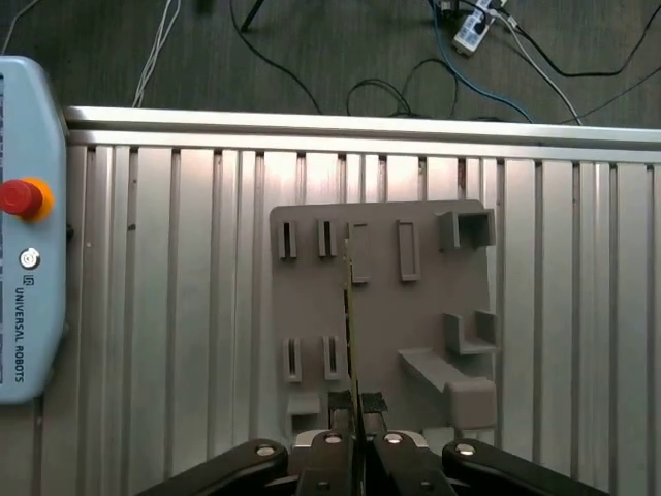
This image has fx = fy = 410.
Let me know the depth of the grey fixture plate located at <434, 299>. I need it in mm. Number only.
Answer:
392
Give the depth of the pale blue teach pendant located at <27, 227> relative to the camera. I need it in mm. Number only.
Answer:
342
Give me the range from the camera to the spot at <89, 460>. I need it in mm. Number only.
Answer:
377
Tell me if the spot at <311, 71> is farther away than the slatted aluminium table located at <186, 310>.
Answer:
yes
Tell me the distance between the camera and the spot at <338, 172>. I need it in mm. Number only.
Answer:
399
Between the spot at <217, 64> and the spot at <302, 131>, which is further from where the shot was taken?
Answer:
spot at <217, 64>
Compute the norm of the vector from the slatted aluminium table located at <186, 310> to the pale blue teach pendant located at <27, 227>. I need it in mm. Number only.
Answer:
149
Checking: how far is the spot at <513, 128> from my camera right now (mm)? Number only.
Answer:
408
